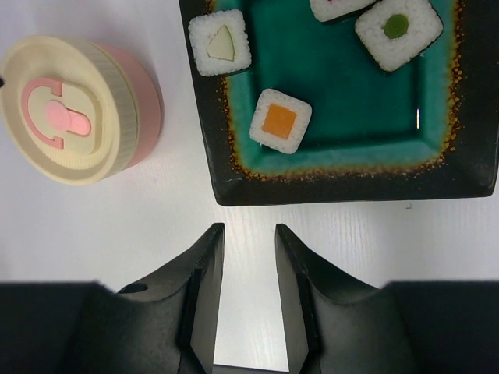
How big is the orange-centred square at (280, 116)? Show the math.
Actual span ≈ 2.1 cm
Edge pixels: (274, 135), (284, 107)
Span in pixels = √((284 - 274)² + (135 - 107)²) = 30 px
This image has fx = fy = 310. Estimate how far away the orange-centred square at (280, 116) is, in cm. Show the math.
Distance from the camera = focal length · actual span / span in pixels = 310 · 2.1 / 30 = 21.7 cm
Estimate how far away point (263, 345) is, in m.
0.33
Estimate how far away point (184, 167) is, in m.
0.29
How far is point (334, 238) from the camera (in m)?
0.27
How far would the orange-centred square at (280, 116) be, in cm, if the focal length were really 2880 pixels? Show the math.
Distance from the camera = focal length · actual span / span in pixels = 2880 · 2.1 / 30 = 201.6 cm
